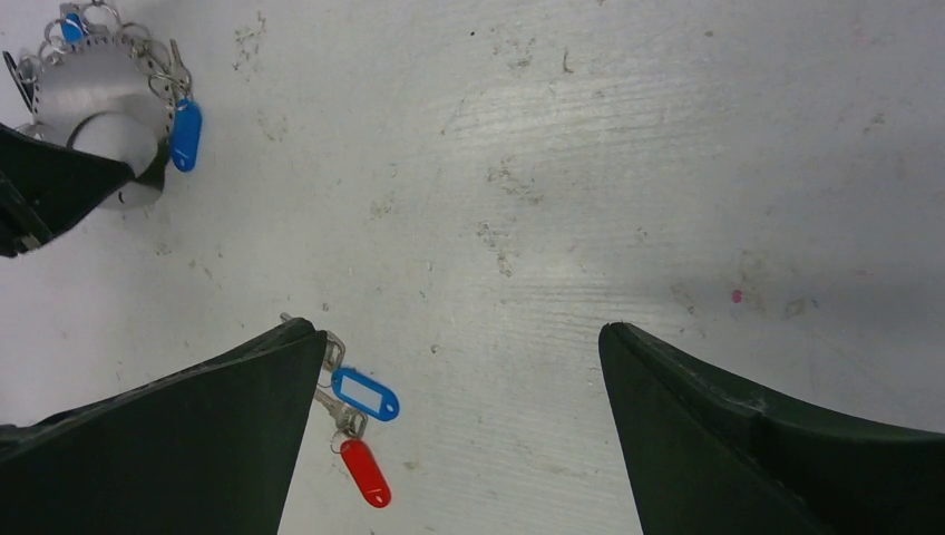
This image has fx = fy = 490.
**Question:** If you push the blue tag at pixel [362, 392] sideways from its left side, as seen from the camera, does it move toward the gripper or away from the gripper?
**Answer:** Toward the gripper.

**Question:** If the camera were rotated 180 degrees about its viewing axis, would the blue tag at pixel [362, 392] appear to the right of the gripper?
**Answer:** Yes.

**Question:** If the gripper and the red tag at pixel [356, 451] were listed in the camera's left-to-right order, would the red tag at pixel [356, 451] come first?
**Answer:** Yes.

